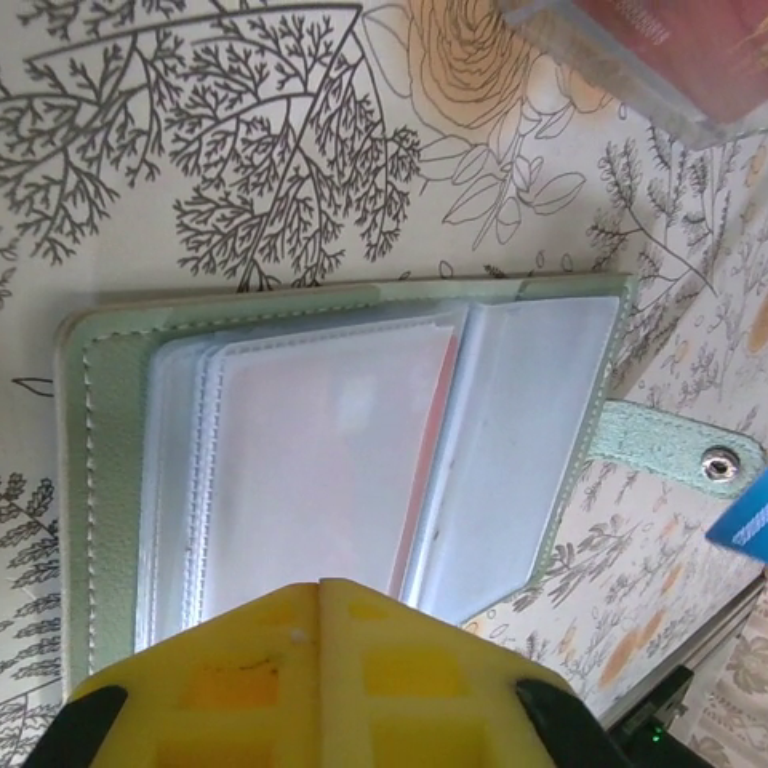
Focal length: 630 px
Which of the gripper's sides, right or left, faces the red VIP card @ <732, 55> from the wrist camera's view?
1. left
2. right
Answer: 2.
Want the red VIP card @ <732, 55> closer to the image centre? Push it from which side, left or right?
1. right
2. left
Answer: 1.
